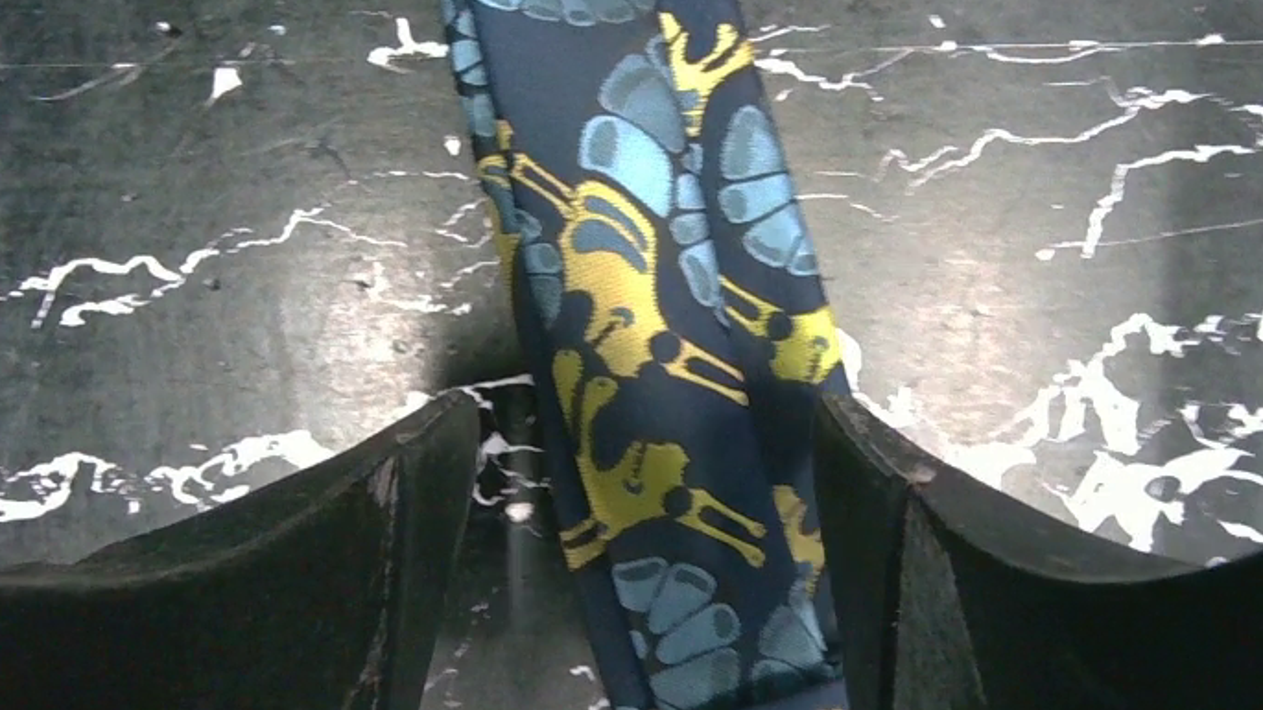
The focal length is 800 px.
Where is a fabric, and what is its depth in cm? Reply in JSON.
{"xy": [677, 334], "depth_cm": 14.5}
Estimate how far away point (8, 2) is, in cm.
14.3
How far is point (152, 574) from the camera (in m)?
0.06
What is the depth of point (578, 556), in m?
0.15
